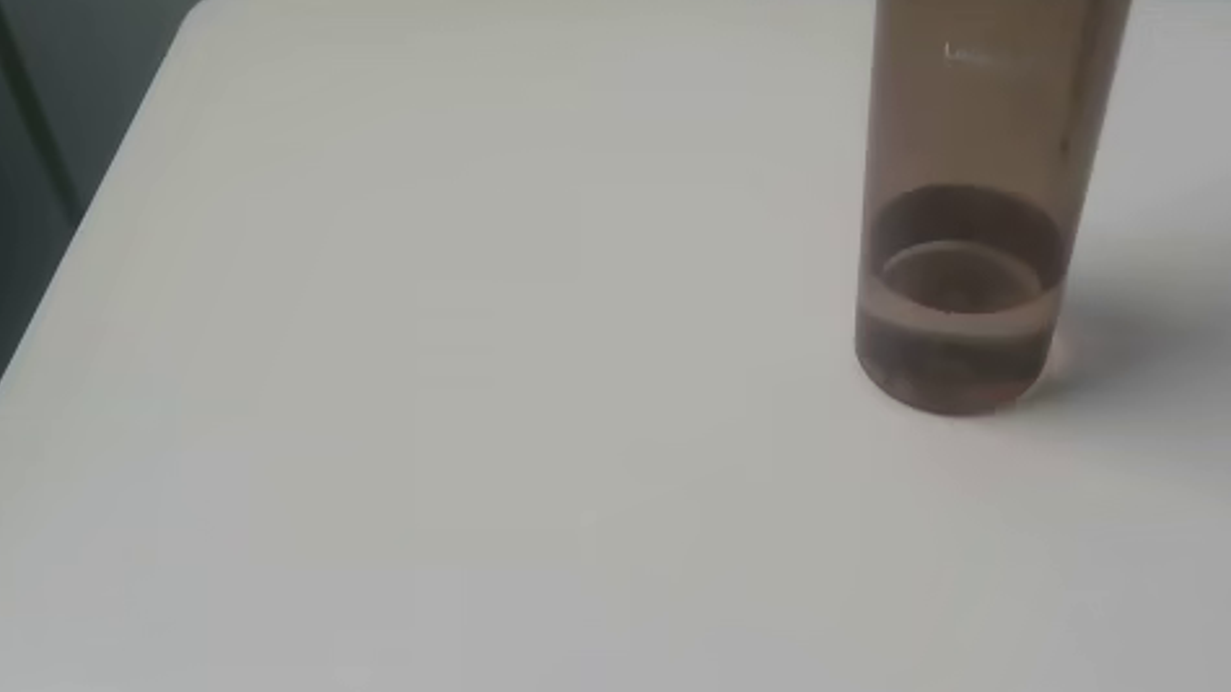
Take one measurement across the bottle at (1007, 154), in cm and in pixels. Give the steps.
Actual span ≈ 6.1 cm
Endpoints: (868, 145), (1092, 161)
Span in the image = √((1092 - 868)² + (161 - 145)²) = 225 px
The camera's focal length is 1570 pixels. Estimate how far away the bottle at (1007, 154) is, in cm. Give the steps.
Distance from the camera = focal length · actual span / span in the image = 1570 · 6.1 / 225 = 42.6 cm
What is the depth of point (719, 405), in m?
0.51
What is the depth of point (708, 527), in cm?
47.8
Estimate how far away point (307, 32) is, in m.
0.66
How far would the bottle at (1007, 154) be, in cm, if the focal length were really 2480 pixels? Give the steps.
Distance from the camera = focal length · actual span / span in the image = 2480 · 6.1 / 225 = 67.2 cm
